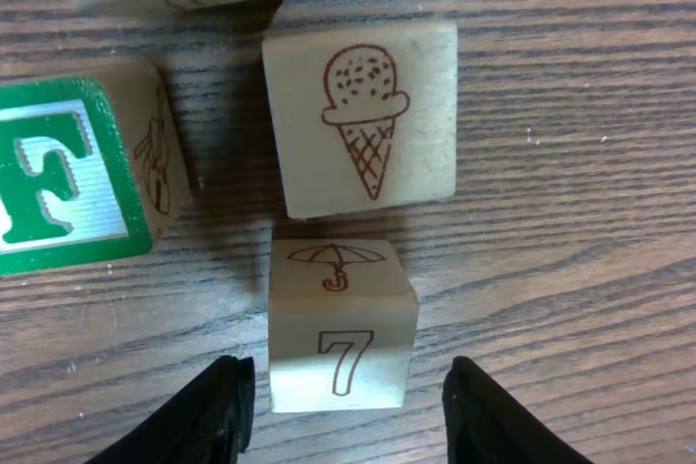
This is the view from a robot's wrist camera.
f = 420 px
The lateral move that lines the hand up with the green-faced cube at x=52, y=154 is 43 millimeters left.
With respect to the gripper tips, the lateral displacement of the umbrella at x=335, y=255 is 1 millimeter right.
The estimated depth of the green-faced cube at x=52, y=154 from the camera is 64 millimeters.
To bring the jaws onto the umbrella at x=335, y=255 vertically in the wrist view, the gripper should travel 23 millimeters up.
